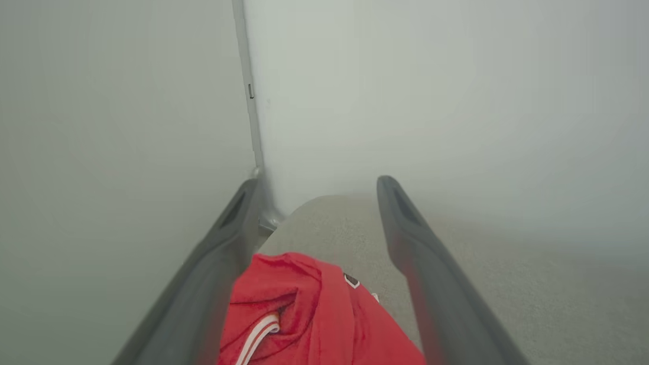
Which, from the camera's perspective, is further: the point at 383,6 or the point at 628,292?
the point at 383,6

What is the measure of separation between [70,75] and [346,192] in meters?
0.571

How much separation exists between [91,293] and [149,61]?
0.412m

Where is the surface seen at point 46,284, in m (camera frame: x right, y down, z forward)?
(-0.421, 0.156, 0.436)

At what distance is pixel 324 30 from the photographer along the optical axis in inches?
22.53

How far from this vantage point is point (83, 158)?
17.36 inches

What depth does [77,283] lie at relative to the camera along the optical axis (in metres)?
0.478

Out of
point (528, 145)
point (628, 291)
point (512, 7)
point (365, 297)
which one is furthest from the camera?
point (528, 145)

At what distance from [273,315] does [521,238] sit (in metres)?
0.545

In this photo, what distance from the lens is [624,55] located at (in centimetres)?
38.0

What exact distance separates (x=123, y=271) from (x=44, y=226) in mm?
167

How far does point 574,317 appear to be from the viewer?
1.052 feet

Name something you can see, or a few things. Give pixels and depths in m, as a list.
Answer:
- garment (322,328): 0.254 m

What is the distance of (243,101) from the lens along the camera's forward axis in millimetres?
694

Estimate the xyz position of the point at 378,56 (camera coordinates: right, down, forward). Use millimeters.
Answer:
(105, -247, 546)

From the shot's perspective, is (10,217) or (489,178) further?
(489,178)

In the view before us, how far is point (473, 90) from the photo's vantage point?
0.498 m

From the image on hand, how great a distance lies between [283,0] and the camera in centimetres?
58.2
